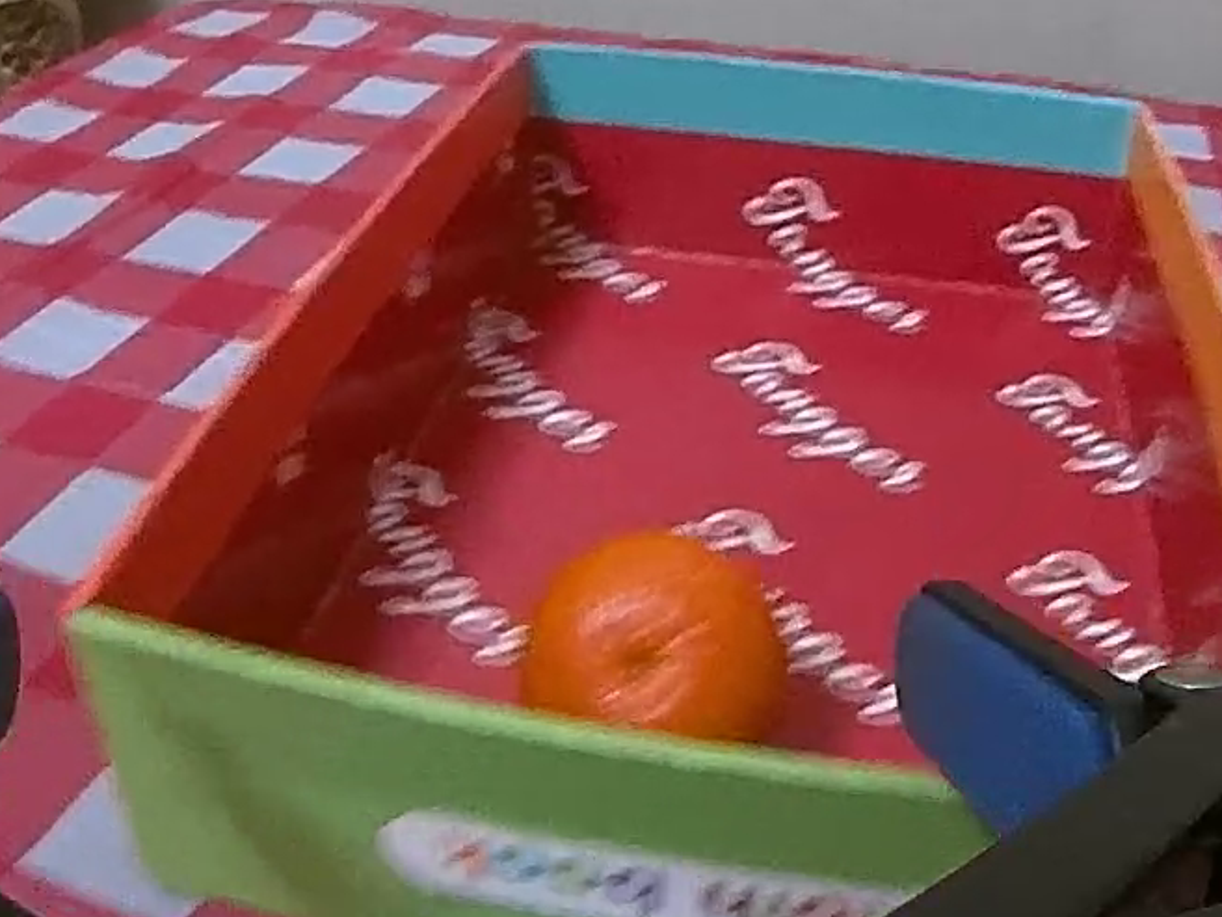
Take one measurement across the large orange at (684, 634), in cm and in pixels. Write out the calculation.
True size ≈ 3.7 cm
Opposite edges: (536, 611), (782, 650)
Size in pixels = sqrt((782 - 536)^2 + (650 - 611)^2) = 249 px
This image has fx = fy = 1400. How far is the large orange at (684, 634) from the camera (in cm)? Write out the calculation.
Distance from the camera = focal length * true size / size in pixels = 1400 * 3.7 / 249 = 20.8 cm
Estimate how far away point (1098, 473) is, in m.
0.278
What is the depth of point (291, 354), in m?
0.237
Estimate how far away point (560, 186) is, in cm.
37.7
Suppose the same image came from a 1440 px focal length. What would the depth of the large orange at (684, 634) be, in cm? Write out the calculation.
Distance from the camera = focal length * true size / size in pixels = 1440 * 3.7 / 249 = 21.4 cm
